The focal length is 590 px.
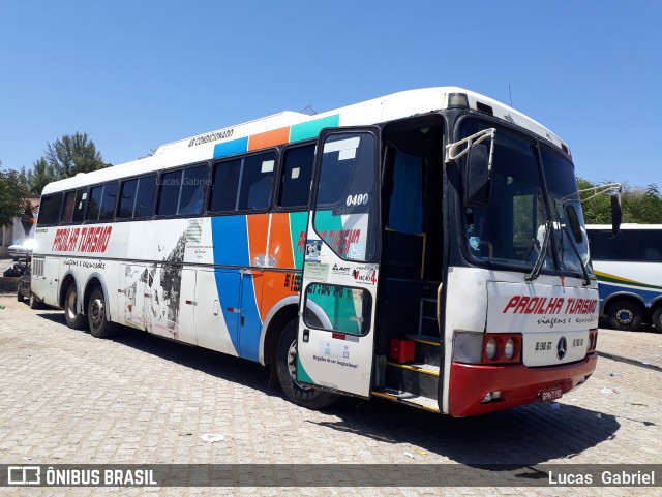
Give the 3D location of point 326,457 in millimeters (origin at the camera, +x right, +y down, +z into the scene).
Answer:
(-41, 1849, 5227)

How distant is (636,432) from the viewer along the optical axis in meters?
6.69

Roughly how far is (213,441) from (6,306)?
1455 cm

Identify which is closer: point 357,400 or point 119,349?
point 357,400

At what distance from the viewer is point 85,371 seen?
335 inches

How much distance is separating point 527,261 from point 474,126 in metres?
1.34

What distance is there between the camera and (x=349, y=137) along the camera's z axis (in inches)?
247

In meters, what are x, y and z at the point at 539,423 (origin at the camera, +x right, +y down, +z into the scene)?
(2.43, 2.04, 6.88)

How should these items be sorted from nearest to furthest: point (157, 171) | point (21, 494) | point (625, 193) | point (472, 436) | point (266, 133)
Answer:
point (21, 494)
point (472, 436)
point (266, 133)
point (157, 171)
point (625, 193)

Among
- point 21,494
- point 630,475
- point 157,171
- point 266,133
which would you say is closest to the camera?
point 21,494

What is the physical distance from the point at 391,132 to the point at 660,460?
4.13 meters

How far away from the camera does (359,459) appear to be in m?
5.23

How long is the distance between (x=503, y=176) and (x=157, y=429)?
165 inches

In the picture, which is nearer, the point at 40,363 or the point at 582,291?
the point at 582,291

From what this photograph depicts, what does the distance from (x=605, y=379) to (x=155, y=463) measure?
25.9ft

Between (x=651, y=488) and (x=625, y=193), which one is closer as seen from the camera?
(x=651, y=488)

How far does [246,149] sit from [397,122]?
283cm

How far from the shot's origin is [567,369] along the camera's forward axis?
5.74 m

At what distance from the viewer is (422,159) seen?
653 centimetres

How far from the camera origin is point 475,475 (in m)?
4.98

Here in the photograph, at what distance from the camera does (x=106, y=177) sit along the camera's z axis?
39.0 feet

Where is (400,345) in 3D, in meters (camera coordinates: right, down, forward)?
(0.69, 0.96, 5.83)

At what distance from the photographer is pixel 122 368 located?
893cm
